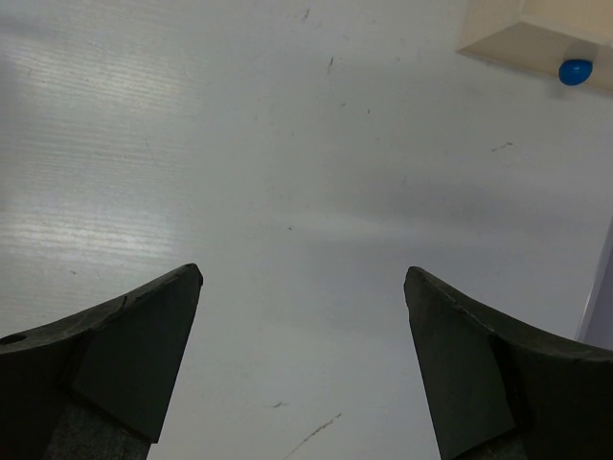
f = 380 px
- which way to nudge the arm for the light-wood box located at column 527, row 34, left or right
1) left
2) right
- 2) right
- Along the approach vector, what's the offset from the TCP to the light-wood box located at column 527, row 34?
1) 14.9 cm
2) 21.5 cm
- 1) 14.9 cm
